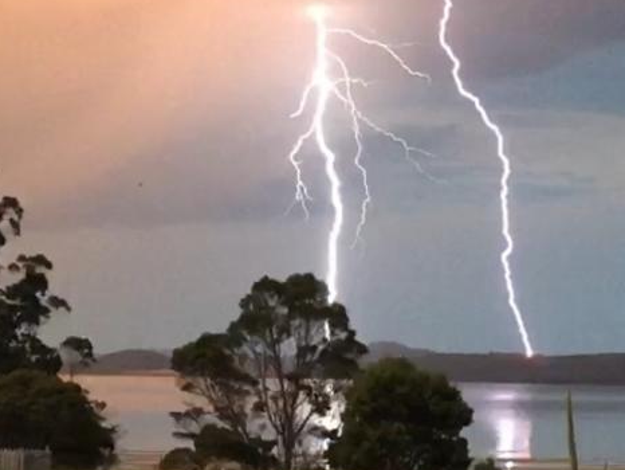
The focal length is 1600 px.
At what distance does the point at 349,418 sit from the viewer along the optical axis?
234ft

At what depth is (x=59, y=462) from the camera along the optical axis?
222ft

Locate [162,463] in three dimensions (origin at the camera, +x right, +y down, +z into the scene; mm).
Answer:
(-6660, 10170, 71717)

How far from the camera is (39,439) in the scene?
68.0 meters

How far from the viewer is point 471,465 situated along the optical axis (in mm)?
73660

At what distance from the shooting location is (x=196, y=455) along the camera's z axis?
262ft

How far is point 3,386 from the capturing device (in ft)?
227

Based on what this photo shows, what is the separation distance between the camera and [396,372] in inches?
2789

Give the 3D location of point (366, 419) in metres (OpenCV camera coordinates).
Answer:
(2.37, 8.03, 70.18)

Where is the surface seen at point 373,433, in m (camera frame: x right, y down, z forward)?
(2.63, 8.50, 69.19)

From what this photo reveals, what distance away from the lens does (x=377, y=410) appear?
70282 millimetres

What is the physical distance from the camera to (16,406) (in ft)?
222
